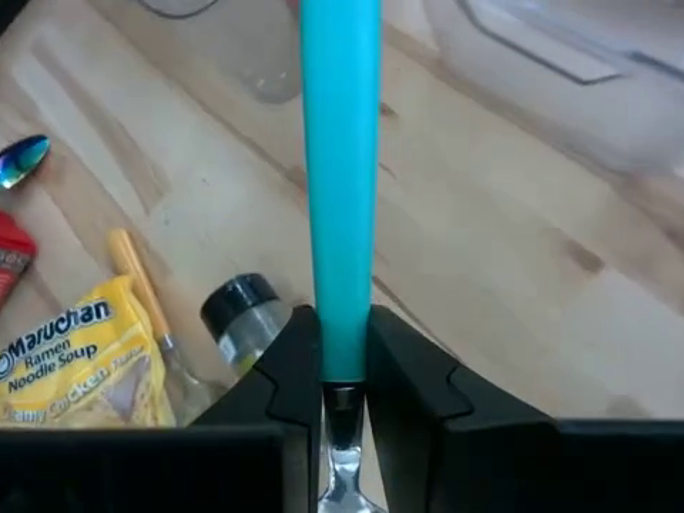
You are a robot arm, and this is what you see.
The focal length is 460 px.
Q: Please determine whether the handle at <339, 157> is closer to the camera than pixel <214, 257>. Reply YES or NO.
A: YES.
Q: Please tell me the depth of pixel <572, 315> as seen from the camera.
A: Estimated at 9.5in.
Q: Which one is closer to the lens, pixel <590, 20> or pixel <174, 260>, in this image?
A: Pretty sure it's pixel <590, 20>.
